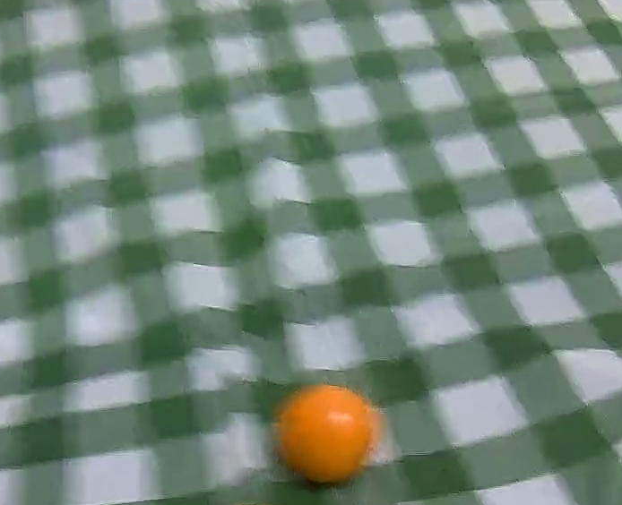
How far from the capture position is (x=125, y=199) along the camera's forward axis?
1.296 feet

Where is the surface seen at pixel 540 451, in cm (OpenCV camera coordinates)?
(9.2, 7.5, 24.6)

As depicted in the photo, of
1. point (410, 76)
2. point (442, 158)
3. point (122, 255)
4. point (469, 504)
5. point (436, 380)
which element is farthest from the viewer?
point (410, 76)

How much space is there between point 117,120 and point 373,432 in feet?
0.907

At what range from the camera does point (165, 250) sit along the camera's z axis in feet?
1.223

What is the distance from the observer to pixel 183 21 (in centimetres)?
45.0

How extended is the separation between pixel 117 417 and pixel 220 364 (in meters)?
0.055

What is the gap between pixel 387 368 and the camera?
300 mm

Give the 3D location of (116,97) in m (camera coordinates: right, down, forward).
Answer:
(-0.126, -0.108, 0.427)

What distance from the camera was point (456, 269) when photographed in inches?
13.84

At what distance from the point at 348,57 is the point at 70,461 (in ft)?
1.036

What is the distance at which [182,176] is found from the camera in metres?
0.405

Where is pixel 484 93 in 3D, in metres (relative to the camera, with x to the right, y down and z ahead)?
(0.115, -0.110, 0.431)

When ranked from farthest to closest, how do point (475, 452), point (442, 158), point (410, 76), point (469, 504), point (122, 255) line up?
point (410, 76)
point (442, 158)
point (122, 255)
point (475, 452)
point (469, 504)

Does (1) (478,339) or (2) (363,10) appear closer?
(1) (478,339)

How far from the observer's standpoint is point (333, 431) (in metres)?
0.241

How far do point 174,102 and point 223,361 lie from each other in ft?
0.642

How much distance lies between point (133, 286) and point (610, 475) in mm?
257

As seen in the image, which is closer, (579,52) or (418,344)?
(418,344)

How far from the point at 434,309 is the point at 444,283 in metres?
0.021

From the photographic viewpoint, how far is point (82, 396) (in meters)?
0.299

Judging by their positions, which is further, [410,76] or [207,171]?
[410,76]

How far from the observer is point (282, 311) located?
1.115ft
